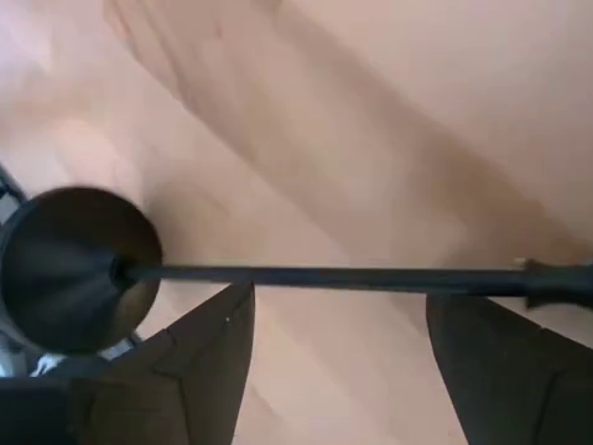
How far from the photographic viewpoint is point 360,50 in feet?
0.357

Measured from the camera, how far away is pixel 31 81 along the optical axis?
0.224 meters

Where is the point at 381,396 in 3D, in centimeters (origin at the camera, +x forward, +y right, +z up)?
(14.6, 3.2, -6.4)

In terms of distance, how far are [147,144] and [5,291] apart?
7.9 cm

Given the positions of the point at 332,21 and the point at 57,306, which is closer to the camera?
the point at 332,21

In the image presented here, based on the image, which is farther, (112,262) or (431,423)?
(112,262)

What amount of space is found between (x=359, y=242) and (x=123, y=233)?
9.8 centimetres

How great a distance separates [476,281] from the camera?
0.303 feet

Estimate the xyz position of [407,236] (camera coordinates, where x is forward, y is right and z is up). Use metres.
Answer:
(0.119, 0.033, -0.004)

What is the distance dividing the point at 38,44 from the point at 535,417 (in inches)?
9.96

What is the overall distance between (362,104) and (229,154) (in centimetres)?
5.8

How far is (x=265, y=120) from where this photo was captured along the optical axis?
13.6 cm

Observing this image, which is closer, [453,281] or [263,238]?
[453,281]

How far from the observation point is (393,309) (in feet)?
0.429

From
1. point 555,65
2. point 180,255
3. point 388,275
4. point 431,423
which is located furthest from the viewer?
point 180,255

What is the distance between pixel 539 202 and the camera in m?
0.095

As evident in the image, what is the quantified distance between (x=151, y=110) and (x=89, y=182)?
0.256 feet

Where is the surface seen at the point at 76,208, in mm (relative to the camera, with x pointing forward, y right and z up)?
(154, -84, 5)

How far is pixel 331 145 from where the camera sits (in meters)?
0.124

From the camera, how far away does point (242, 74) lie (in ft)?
0.445

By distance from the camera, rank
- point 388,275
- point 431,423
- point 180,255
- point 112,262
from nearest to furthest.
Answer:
point 388,275
point 431,423
point 112,262
point 180,255

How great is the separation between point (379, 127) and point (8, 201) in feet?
0.976

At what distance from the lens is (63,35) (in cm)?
19.0
